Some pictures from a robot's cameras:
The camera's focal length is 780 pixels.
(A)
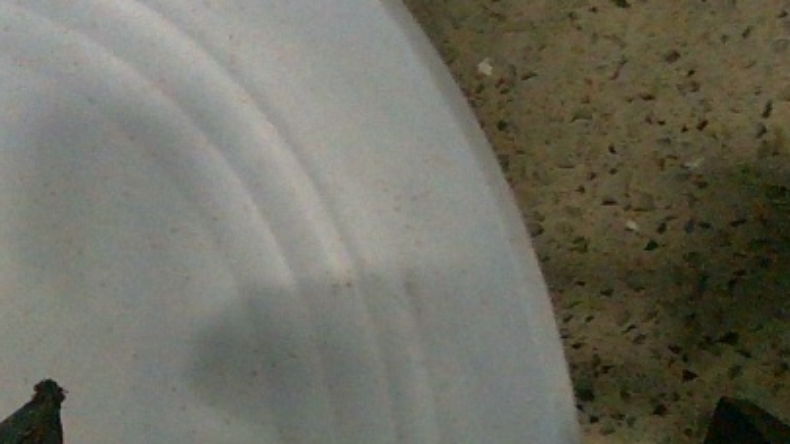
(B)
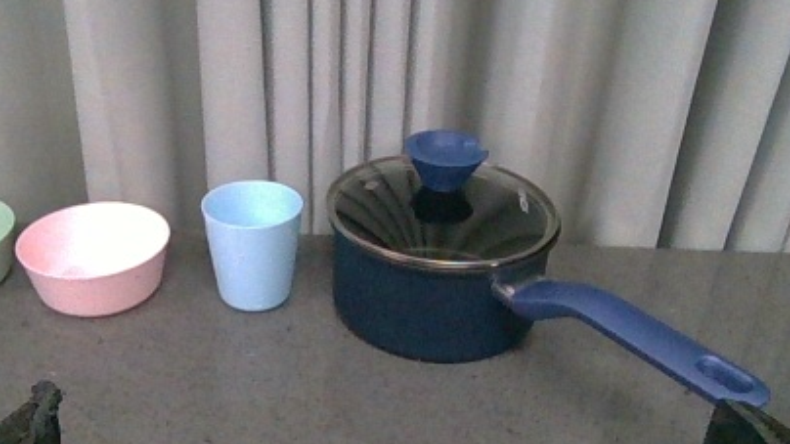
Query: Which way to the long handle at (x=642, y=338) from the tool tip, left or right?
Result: right
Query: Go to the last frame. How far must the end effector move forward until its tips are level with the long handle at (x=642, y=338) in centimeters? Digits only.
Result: 25.6
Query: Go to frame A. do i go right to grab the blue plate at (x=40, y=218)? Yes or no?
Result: No.
